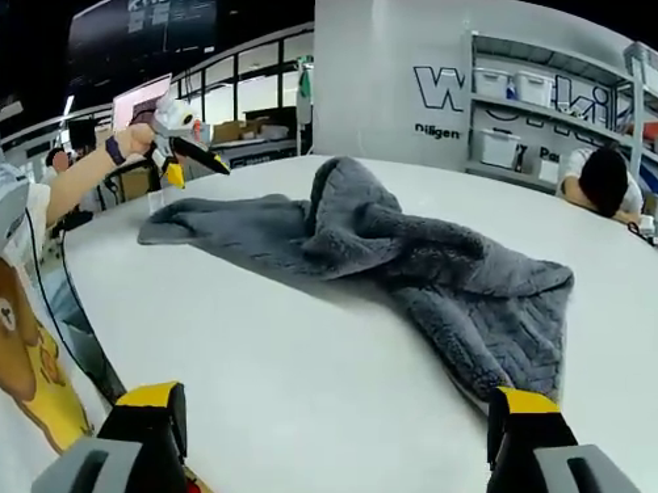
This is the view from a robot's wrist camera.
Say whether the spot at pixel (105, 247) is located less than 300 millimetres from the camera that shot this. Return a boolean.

false

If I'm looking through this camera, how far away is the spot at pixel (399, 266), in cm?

24.6

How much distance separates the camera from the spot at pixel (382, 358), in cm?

19.2

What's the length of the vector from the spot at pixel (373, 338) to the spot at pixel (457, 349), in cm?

7.1

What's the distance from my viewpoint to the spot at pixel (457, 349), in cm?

16.3

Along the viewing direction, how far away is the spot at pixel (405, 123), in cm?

244.2

